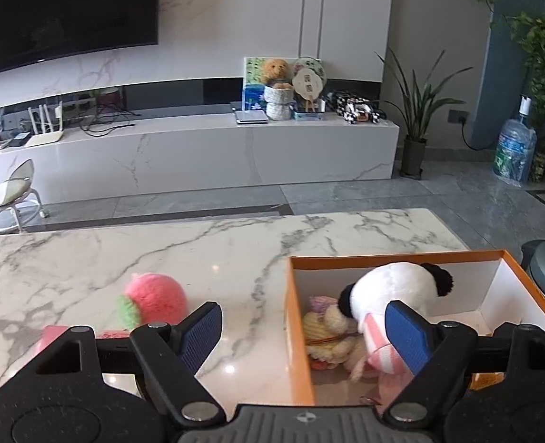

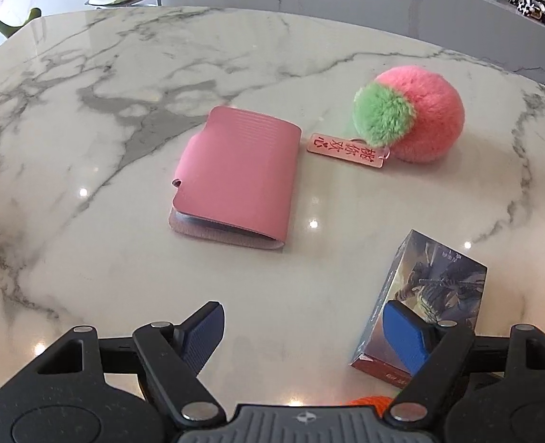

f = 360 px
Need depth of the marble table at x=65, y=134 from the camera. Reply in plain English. The marble table at x=65, y=134 lies at roughly 0.27 metres from the camera.
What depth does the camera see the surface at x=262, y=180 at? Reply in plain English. The camera's distance to the surface at x=262, y=180 comes out to 0.22 metres.
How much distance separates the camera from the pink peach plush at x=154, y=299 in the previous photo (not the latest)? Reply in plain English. The pink peach plush at x=154, y=299 in the previous photo (not the latest) has a depth from the camera of 0.39 metres.
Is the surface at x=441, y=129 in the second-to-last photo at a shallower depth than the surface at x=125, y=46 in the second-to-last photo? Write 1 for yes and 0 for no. 0
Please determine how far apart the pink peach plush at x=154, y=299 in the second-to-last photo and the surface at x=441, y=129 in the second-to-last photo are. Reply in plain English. distance from the pink peach plush at x=154, y=299 in the second-to-last photo to the surface at x=441, y=129 in the second-to-last photo is roughly 2.15 metres
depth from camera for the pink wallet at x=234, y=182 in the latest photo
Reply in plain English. The image puts the pink wallet at x=234, y=182 in the latest photo at a depth of 0.22 metres.
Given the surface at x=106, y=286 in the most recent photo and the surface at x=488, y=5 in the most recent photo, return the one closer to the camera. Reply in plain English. In the depth comparison of the surface at x=106, y=286 in the most recent photo and the surface at x=488, y=5 in the most recent photo, the closer one is the surface at x=106, y=286 in the most recent photo.
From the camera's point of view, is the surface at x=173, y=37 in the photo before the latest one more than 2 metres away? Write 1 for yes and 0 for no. 0
